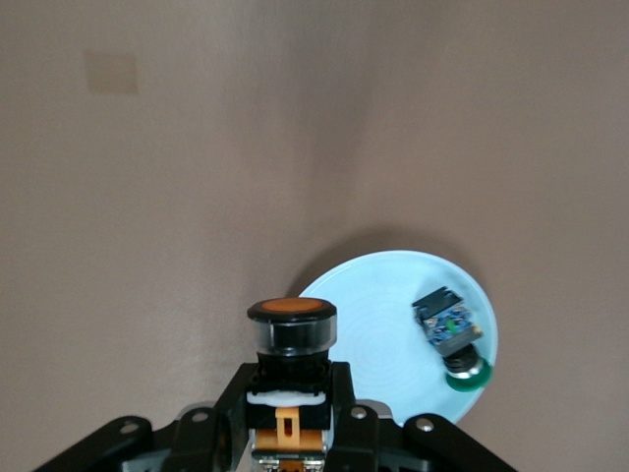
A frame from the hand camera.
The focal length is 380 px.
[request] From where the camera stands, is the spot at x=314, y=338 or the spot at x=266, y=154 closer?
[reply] the spot at x=314, y=338
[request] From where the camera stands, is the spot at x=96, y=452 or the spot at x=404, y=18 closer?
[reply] the spot at x=96, y=452
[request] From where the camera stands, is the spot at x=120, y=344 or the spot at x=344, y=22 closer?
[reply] the spot at x=344, y=22
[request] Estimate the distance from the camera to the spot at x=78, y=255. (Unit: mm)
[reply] 263 millimeters
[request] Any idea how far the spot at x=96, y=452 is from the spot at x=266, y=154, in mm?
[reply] 200 millimeters
